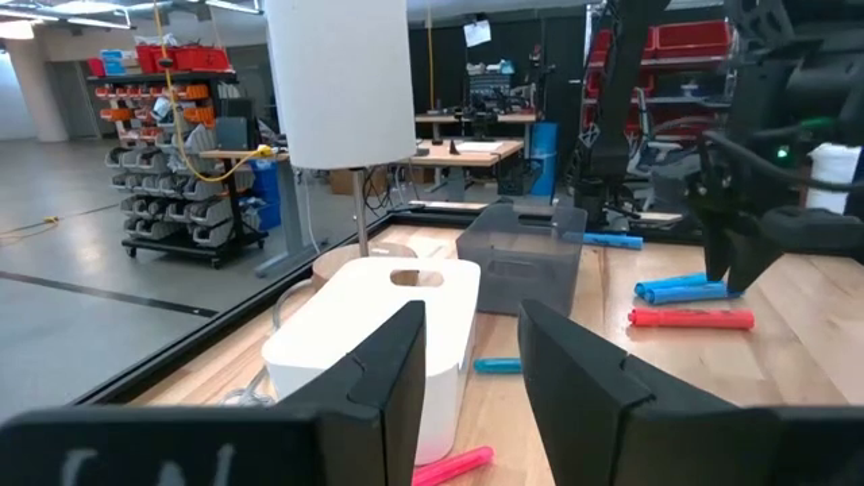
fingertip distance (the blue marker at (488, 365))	307mm.
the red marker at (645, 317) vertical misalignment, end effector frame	Down by 171mm.
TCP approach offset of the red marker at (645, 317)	310mm.
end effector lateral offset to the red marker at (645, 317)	Right by 210mm.
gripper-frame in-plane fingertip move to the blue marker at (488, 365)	Right by 37mm, then down by 183mm.
